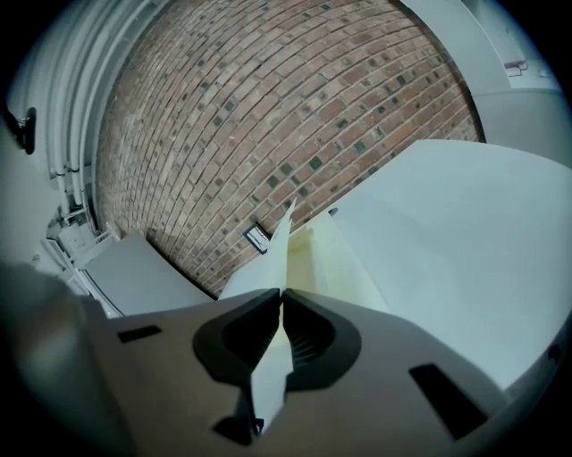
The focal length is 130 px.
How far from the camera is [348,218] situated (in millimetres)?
392

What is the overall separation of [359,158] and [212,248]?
906mm

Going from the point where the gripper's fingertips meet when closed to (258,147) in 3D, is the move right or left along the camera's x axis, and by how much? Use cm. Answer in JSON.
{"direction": "left", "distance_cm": 9.5}

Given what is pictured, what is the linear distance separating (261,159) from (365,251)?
0.491 m

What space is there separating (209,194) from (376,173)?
29.36 inches

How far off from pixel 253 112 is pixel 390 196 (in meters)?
0.560

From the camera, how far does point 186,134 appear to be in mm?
483

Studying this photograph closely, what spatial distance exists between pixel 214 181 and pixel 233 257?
0.451 m

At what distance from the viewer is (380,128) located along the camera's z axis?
395 millimetres

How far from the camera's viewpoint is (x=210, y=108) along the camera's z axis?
42.6 cm

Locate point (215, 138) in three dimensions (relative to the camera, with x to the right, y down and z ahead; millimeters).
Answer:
(-294, -370, 489)

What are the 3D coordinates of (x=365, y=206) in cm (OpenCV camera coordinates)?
(24.2, -5.3, 36.7)

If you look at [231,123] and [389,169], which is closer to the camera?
[389,169]

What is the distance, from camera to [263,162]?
519 millimetres

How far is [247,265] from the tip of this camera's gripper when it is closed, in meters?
0.715

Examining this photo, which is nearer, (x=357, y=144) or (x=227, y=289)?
(x=357, y=144)

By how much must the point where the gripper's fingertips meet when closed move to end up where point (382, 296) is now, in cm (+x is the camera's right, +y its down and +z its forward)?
(15.7, 5.8, 5.9)

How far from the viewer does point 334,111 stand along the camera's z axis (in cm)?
39.7

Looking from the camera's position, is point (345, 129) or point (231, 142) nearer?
point (345, 129)

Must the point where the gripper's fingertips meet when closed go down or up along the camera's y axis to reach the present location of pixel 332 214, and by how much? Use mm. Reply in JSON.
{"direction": "up", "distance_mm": 89}

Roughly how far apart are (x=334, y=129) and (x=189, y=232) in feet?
3.058

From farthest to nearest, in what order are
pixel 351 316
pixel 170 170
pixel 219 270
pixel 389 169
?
pixel 219 270 → pixel 170 170 → pixel 389 169 → pixel 351 316

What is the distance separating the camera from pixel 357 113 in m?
0.387

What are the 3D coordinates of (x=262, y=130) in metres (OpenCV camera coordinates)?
(-0.085, -0.366, 0.462)

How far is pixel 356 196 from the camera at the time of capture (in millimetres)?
444

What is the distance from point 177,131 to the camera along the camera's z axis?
1.562ft

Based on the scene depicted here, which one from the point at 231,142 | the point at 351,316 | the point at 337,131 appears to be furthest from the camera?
the point at 231,142
